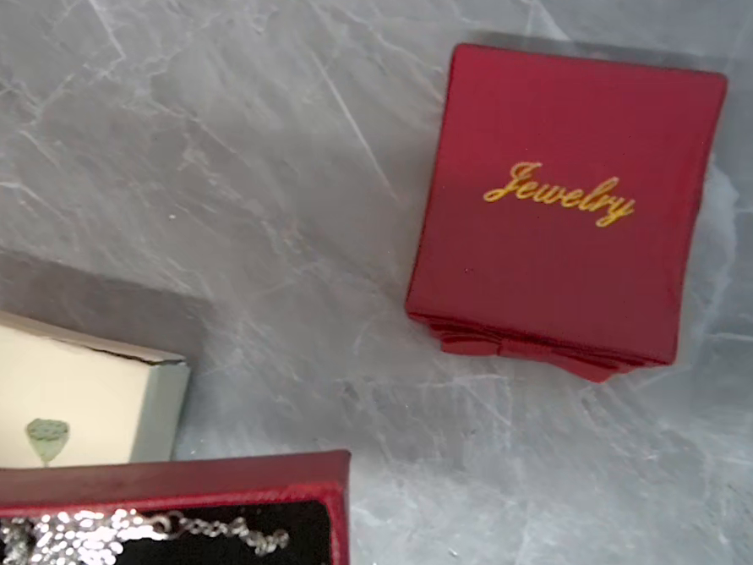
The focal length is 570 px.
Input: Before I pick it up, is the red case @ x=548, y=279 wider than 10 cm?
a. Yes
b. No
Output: b
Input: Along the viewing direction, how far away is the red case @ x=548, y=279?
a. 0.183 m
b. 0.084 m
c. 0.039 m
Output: a
